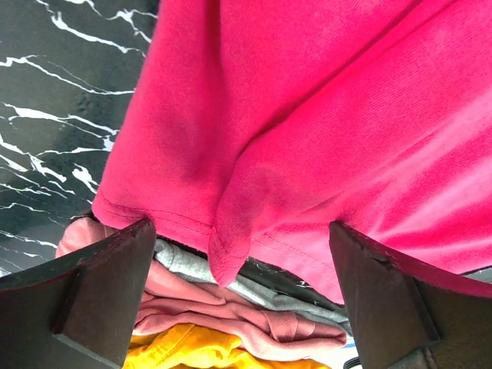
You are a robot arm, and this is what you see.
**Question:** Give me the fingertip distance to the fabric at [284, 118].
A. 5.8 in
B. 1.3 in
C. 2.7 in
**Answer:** C.

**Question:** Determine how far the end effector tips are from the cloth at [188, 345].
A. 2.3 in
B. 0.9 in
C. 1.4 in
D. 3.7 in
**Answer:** D.

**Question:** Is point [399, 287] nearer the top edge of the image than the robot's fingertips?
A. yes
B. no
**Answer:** B.

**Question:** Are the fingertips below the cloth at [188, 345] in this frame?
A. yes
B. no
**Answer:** B.

